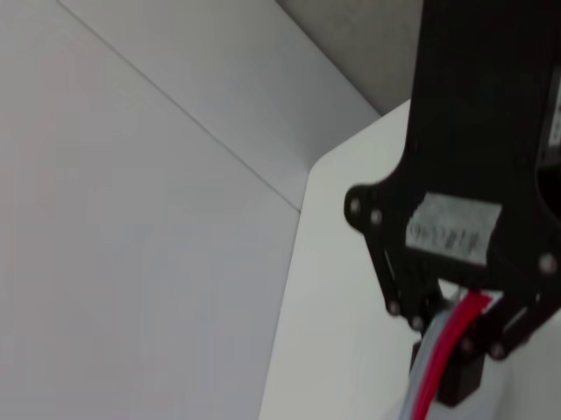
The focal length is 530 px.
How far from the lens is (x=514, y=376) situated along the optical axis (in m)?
0.313

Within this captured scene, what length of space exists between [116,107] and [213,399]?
282 mm

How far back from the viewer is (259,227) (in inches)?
23.49

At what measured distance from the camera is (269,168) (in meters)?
0.650

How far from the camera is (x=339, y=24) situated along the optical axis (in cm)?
82.7

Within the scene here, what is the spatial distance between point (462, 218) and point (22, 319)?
32.8cm

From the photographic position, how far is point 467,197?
141mm

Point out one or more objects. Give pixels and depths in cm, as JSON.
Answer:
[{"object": "red strip", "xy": [443, 358], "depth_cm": 14.9}]

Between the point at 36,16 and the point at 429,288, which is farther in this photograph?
the point at 36,16

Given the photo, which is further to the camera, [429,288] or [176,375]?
[176,375]

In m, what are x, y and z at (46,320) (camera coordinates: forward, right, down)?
(0.385, -0.162, 0.078)

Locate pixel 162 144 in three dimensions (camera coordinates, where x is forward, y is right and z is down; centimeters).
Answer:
(53.1, -11.1, -6.7)

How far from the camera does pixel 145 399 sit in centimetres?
42.0

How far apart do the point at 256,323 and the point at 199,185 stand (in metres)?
0.153

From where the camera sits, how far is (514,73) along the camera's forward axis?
12.8 cm

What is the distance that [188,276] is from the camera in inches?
19.56

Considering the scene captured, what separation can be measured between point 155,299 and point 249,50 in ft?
1.272

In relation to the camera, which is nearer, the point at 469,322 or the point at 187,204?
the point at 469,322
